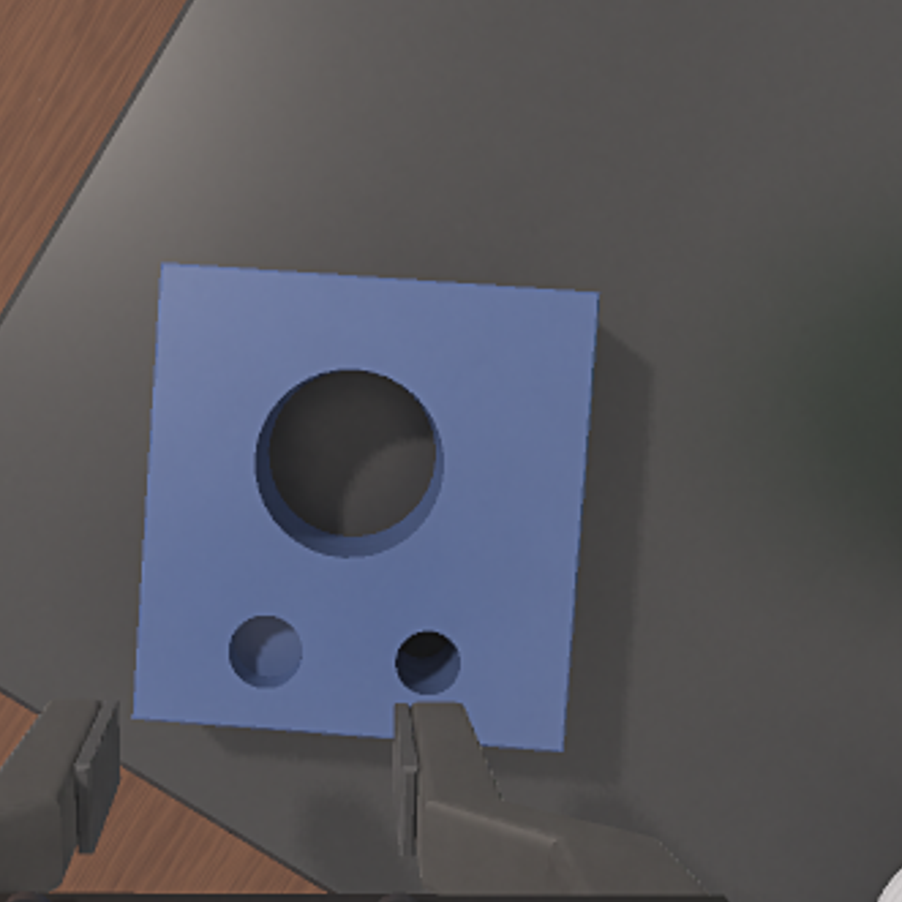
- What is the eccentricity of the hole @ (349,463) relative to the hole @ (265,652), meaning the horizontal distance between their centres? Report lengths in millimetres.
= 36
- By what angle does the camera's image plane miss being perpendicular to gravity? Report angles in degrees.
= 6
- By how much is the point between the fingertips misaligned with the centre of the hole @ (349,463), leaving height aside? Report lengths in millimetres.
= 40
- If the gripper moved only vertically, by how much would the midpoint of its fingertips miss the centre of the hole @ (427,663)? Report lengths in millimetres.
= 27
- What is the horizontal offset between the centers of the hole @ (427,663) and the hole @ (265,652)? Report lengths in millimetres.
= 29
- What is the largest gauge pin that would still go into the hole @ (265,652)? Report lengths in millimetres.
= 13
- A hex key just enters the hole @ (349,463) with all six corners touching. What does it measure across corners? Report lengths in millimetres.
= 33
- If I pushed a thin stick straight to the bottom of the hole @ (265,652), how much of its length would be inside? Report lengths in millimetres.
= 8
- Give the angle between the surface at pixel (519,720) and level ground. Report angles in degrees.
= 0
